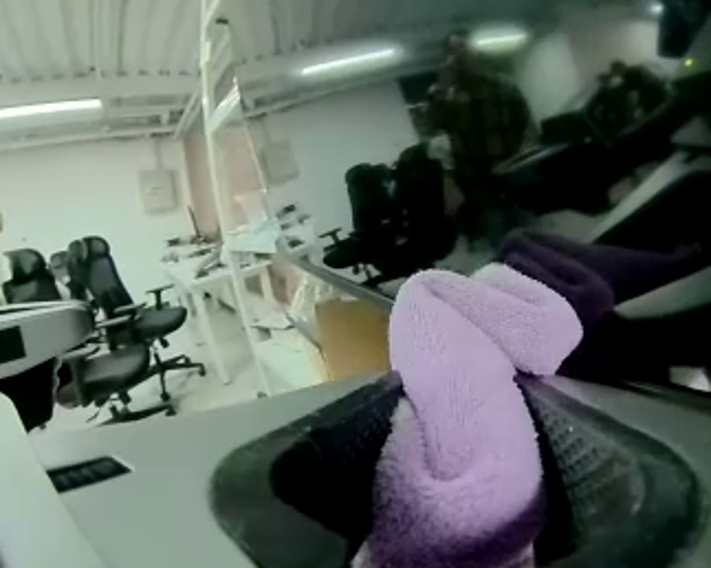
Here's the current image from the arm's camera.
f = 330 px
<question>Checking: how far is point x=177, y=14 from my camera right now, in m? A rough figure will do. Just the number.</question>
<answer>2.41</answer>
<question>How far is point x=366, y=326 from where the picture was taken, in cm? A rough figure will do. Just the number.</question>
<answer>84</answer>
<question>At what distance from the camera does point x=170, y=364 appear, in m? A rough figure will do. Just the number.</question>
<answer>2.91</answer>
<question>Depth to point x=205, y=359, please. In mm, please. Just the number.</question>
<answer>3225</answer>
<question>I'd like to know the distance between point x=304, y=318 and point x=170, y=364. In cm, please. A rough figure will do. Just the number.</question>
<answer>264</answer>
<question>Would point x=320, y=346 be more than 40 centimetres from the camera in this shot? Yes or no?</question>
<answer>yes</answer>
